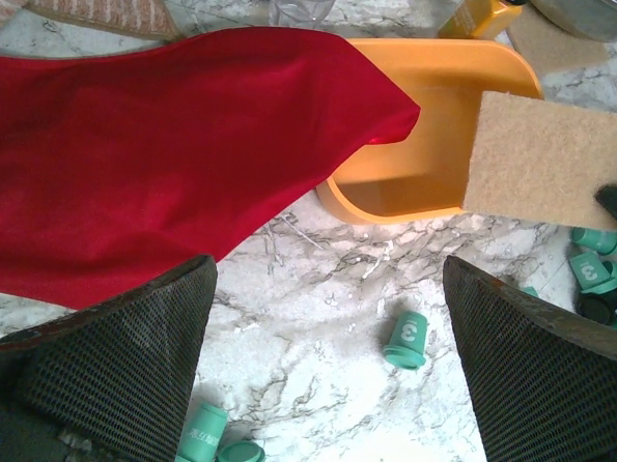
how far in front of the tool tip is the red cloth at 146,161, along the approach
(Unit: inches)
Approximately 5.8 inches.
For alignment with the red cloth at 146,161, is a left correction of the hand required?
Yes.
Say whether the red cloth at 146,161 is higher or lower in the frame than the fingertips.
Higher.
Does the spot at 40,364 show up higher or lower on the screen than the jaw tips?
Lower.
